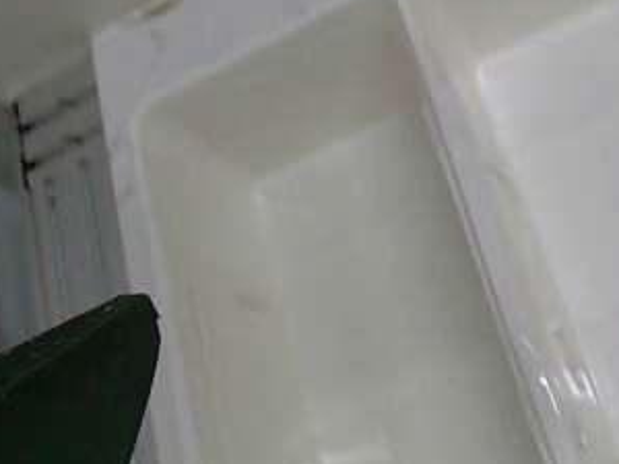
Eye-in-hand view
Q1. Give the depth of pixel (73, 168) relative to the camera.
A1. 552 mm.

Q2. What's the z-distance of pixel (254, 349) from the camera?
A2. 389 mm.

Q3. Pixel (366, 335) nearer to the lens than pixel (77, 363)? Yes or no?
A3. No.

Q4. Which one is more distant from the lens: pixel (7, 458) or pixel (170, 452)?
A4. Pixel (170, 452).

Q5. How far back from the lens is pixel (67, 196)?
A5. 548 mm.

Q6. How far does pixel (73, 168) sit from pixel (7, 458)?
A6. 467 mm.

